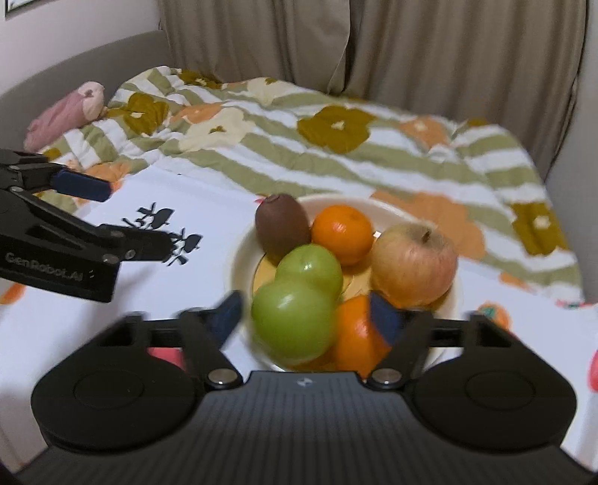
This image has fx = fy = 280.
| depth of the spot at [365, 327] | 17 centimeters. |
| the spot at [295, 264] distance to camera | 20 centimeters. |
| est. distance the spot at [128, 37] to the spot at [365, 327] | 165 centimeters. |
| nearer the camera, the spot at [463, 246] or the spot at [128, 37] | The spot at [463, 246]. |
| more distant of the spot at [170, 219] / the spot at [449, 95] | The spot at [449, 95]. |
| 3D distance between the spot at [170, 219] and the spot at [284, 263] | 19 centimeters. |
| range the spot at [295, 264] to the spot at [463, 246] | 47 centimeters. |
